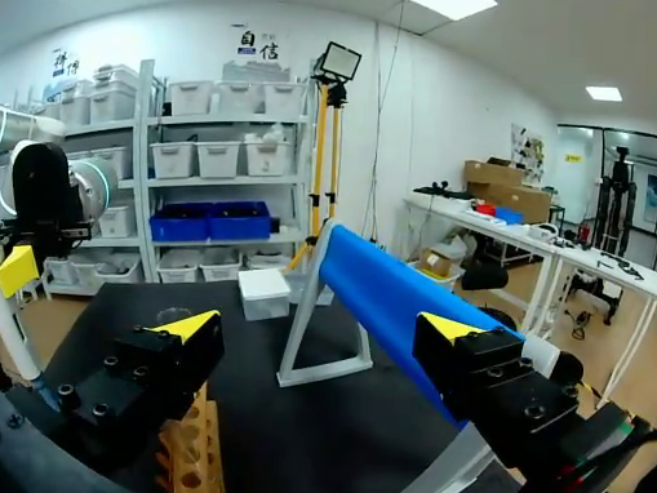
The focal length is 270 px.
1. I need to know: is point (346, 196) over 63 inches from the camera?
Yes
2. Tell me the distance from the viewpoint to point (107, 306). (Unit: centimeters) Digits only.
51.0
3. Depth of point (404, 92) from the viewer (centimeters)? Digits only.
243.6
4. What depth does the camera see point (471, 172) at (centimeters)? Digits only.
276.3
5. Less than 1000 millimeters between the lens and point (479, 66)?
No
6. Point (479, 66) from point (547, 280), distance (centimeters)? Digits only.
288.3
